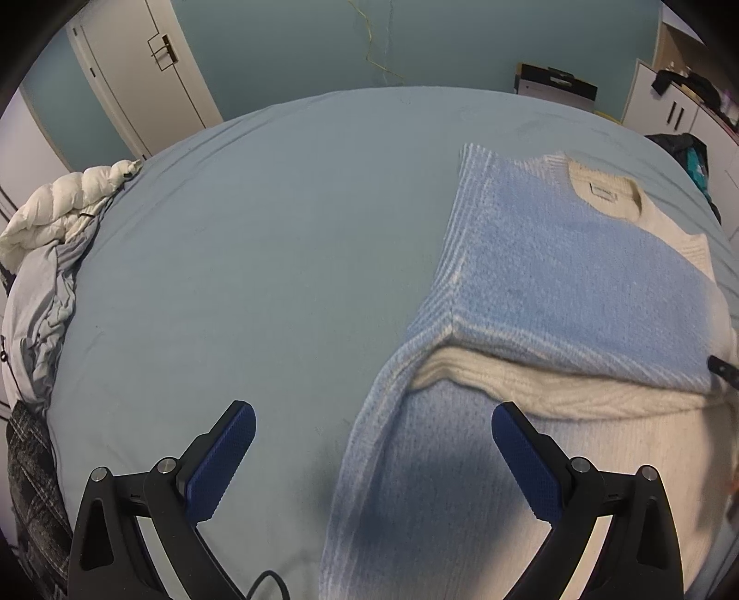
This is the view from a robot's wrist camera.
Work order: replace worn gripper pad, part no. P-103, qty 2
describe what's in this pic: A two-jawed gripper is over a bed where a blue and cream knit sweater is laid out partly folded, with other clothes at the bed's edge and a door and cabinets behind.
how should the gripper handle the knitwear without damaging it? Pinch gently, lift slowly, don't stretch it
Could you check which is nearer to the camera, the spot at (225, 368) or the spot at (264, 232)? Reply in plain English. Should be the spot at (225, 368).
What's the distance to the spot at (588, 187) from the camera position? Reply in plain English. Maybe 28.2 centimeters.
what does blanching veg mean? Boiling briefly, then cooling in ice water
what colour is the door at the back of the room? White
Tell me the distance from the viewpoint to the blue-and-cream knit sweater located at (568, 277). Reply in plain English. Estimated at 19.4 centimeters.
what is distance of the pale blue bed located at (277, 259) to the camera
Reply in plain English. 29.1 centimeters from the camera.
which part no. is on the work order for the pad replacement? P-103
